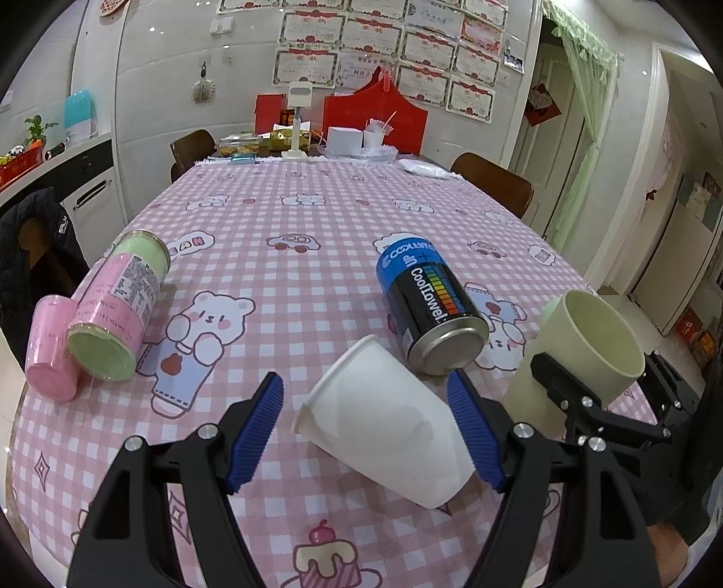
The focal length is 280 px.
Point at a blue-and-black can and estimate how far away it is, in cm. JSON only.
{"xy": [443, 331], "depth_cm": 17.7}
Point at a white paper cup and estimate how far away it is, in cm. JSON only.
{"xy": [367, 413], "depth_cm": 12.0}
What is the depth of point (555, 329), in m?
0.135
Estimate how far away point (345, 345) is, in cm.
22.8
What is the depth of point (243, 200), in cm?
43.1
